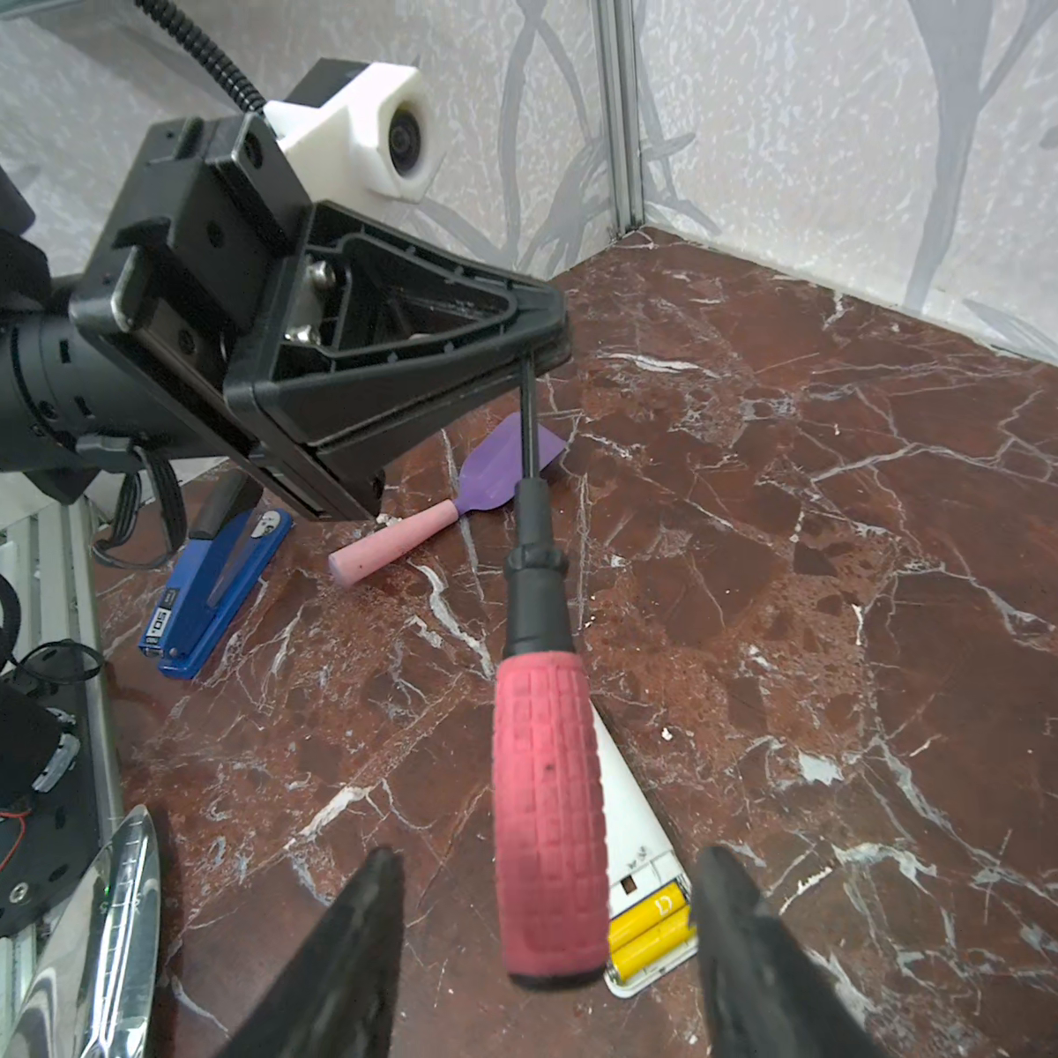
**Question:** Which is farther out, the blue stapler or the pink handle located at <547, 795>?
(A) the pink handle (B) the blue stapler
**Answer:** B

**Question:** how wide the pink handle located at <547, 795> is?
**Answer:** 0.020 m

